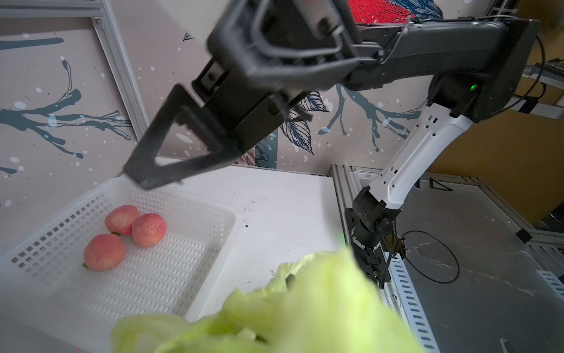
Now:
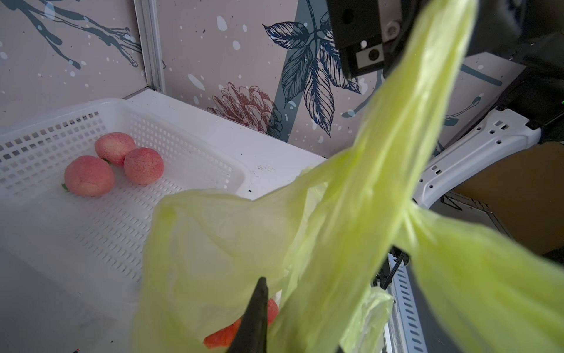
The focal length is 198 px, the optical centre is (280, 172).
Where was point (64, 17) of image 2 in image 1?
[64, 121]
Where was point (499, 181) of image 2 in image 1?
[480, 154]
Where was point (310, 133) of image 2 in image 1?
[294, 155]
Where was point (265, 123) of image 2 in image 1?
[252, 157]
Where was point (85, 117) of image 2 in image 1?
[93, 201]
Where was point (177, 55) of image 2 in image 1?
hidden
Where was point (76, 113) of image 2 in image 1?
[86, 201]
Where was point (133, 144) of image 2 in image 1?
[137, 212]
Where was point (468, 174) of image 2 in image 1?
[423, 168]
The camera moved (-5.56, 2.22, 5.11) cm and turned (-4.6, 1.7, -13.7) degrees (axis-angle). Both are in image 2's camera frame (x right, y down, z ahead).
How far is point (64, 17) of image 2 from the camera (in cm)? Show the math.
Match in image 1: (64, 121)
Lens distortion: small, but non-square pixels can throw off triangulation
Depth by eye ≈ 44.3 cm
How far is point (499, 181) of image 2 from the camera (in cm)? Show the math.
Match in image 1: (480, 154)
Lens distortion: small
With the camera's turn undone = (480, 154) rotated by (4.6, -1.7, 13.7) degrees = (469, 185)
Disparity in x = 469 − 499 = -30 px
Pixels from centre = 469 − 280 = 189 px
Depth = (focal length × move right − pixels from centre × move ahead) ÷ disparity = (198 × (-5.56) − 189 × 5.11) ÷ (-30) = (-1100.88 − 965.79) ÷ (-30) = -2066.67 ÷ (-30) = 68.9 cm
